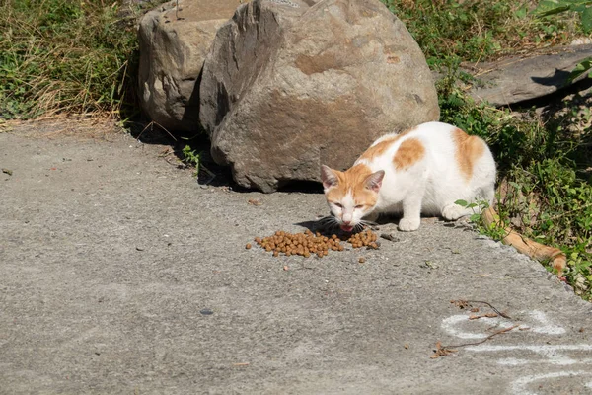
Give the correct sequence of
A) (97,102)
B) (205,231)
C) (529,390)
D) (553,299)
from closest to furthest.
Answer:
(529,390) < (553,299) < (205,231) < (97,102)

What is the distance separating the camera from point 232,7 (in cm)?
793

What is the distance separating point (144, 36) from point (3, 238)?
8.89 ft

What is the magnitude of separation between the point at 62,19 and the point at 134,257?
187 inches

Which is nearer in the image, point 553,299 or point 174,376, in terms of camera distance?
point 174,376

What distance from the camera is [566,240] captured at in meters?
6.66

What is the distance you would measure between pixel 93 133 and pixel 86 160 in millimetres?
764

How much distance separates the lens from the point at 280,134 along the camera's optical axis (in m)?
6.55

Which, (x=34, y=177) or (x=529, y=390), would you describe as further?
(x=34, y=177)

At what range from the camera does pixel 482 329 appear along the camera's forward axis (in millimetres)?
4672

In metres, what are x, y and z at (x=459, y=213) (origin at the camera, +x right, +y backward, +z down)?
(1.22, -6.28, 0.12)

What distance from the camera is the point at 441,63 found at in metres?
8.14

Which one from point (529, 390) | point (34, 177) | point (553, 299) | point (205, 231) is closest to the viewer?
point (529, 390)

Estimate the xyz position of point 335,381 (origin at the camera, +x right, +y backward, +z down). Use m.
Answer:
(0.20, -4.16, 0.91)

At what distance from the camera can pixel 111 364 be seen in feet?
14.3

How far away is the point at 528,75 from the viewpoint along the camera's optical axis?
8055 mm

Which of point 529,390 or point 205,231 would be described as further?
point 205,231

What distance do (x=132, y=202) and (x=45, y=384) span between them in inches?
108

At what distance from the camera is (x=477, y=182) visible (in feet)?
21.2

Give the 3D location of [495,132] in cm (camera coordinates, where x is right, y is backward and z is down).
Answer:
(179, -755, -58)

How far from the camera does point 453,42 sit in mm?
8641

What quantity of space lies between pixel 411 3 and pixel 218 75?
2.89 metres

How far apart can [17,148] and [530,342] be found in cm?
542
